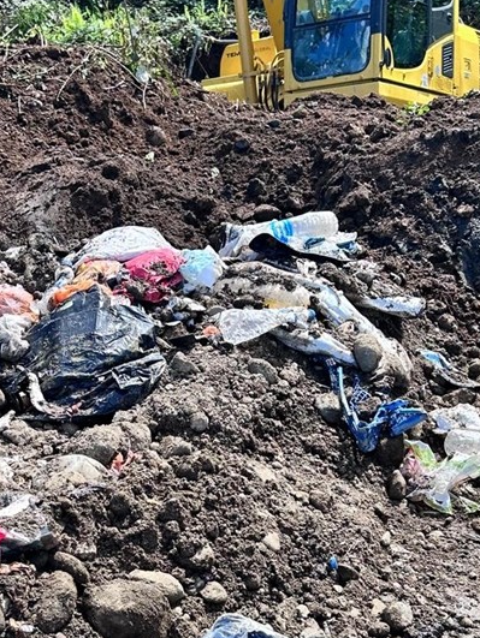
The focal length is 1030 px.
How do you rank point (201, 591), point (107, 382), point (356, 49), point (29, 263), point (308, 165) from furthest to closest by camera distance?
point (356, 49), point (308, 165), point (29, 263), point (107, 382), point (201, 591)

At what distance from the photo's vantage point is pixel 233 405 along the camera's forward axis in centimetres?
377

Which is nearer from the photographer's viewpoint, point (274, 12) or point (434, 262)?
point (434, 262)

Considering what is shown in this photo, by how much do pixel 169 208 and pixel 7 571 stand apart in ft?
10.8

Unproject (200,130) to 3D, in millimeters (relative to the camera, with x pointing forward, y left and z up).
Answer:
(6870, 261, 1190)

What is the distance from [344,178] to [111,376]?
259 cm

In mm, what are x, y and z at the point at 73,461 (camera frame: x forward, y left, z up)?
(3231, 527, -452)

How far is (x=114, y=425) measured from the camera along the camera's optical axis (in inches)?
139

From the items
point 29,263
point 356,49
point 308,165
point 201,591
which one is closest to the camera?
point 201,591

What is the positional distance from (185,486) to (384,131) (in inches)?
147

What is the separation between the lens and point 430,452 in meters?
4.12

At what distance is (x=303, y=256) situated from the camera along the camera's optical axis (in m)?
5.01

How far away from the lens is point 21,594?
274 cm

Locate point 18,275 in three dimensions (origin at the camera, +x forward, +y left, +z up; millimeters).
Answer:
(5024, 1069, 204)

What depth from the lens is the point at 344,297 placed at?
469 cm

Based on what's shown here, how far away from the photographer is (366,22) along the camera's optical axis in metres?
7.50

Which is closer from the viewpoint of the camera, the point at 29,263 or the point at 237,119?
the point at 29,263

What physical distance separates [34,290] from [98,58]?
308 cm

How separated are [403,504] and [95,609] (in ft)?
4.92

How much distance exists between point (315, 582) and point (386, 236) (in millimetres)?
2793

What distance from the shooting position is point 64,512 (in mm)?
3002

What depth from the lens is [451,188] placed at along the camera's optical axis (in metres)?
5.79

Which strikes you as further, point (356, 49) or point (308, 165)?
point (356, 49)
